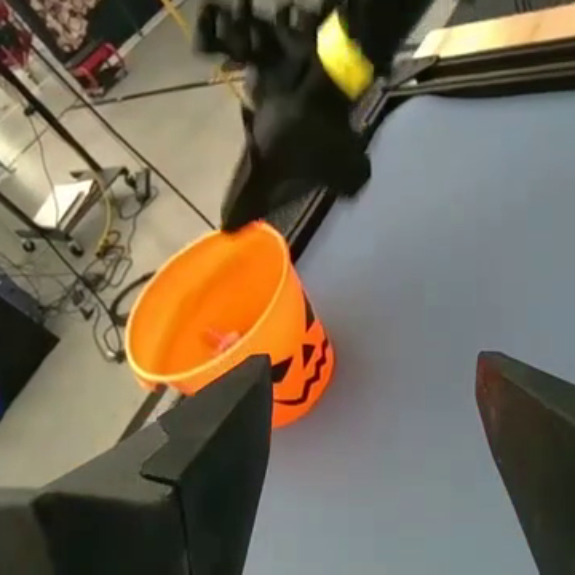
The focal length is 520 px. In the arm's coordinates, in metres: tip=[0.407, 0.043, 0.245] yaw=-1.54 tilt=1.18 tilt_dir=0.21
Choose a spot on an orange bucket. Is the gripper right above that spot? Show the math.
Orange bucket: pixel (221, 310)
Going straight down, the gripper lands: below the picture
Gap right in the picture ≈ -0.195 m
Gap up in the picture ≈ 0.257 m
Picture right, in the arm's axes = (cos(yaw), sin(yaw)) = (cos(-1.54), sin(-1.54)) = (0.031, -1.000)
Picture up, in the arm's axes = (-sin(yaw), cos(yaw)) = (1.000, 0.031)
Move = gap right · picture right + gap up · picture up = -0.195 · (0.031, -1.000) + 0.257 · (1.000, 0.031) = (0.251, 0.203) m
Goal = tip + move = (0.407, 0.043) + (0.251, 0.203) = (0.658, 0.246) m
Length of the move = √(0.251² + 0.203²) = 0.323 m
Lined up (within 0.02 m)? 0.323 ≥ 0.02, so no
